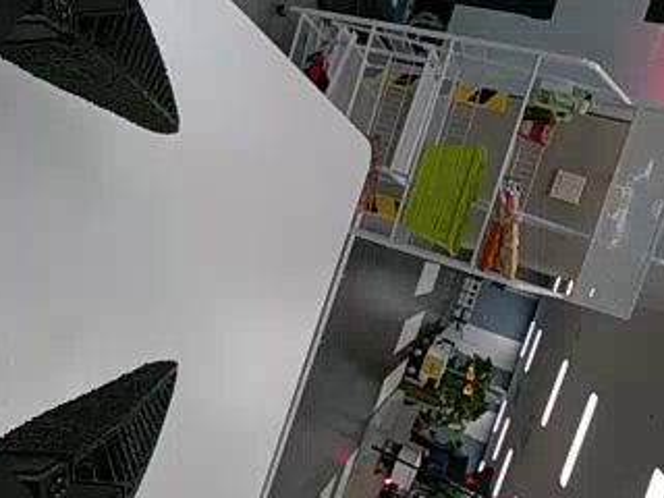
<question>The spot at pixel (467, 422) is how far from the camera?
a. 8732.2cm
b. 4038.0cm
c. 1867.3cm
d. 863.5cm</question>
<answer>d</answer>
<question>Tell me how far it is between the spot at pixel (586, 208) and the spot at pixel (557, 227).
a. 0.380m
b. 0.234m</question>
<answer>a</answer>
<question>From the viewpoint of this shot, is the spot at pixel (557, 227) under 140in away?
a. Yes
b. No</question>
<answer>a</answer>
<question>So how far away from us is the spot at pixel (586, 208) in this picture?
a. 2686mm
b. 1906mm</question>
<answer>b</answer>
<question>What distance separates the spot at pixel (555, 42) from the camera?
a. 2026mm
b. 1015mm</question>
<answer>a</answer>
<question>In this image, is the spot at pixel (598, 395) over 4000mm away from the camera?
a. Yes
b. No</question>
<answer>a</answer>
